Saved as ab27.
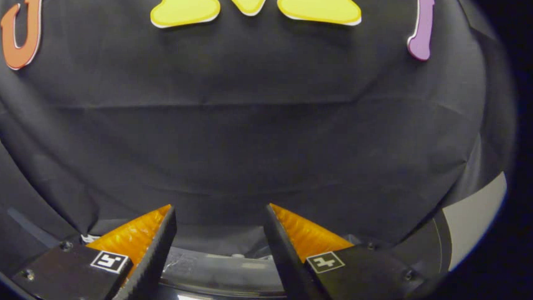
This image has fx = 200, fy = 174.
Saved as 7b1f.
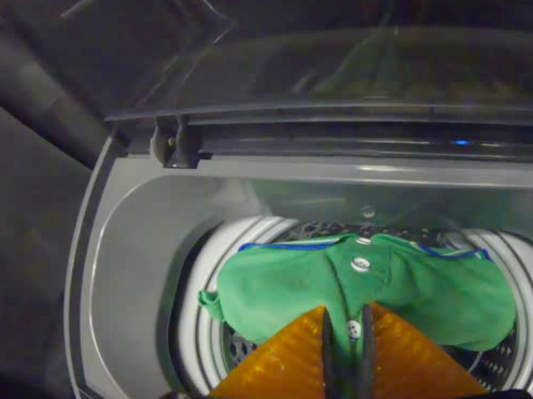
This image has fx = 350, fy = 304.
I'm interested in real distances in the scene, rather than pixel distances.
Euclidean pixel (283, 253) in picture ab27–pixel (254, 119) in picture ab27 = 13 inches
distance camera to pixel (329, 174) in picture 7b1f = 7 inches
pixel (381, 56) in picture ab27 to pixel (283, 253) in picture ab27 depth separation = 9 inches
